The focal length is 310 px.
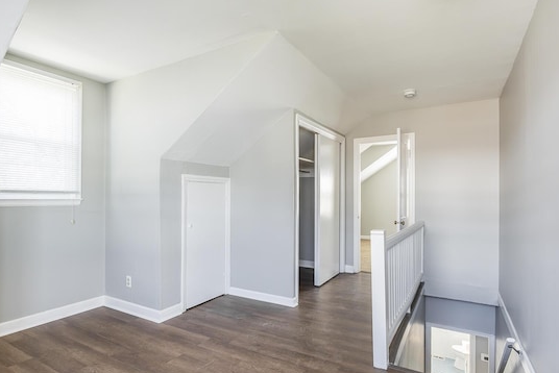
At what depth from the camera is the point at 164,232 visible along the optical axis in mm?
2981

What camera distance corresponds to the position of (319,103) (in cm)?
356

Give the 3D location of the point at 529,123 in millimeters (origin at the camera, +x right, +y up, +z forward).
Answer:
(1825, 459, 2197)

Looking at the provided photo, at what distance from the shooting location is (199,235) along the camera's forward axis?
11.0ft

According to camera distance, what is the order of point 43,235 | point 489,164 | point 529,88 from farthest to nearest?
point 489,164 → point 43,235 → point 529,88

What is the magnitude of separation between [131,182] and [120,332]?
1421mm

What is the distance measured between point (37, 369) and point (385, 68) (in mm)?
3724

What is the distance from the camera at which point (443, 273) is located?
3910 mm

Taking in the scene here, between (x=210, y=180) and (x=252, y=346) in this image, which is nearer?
(x=252, y=346)

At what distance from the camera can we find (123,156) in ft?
10.8

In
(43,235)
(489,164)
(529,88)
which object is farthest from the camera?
(489,164)

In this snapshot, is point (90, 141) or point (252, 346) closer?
point (252, 346)

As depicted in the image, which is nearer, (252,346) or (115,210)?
(252,346)

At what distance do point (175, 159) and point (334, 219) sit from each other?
239 centimetres

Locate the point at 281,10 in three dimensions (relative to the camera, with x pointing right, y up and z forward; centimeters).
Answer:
(1, 116, 207)

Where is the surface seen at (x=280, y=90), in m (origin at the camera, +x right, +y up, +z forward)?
(0.01, 0.92, 2.97)

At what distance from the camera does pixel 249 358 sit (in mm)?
2229

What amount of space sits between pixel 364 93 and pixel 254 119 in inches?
55.1

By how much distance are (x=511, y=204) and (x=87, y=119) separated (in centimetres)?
436

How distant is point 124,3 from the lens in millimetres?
1995

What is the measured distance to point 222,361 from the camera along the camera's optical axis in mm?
2208

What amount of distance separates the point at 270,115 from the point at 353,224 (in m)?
2.30

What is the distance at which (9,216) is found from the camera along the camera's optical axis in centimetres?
275
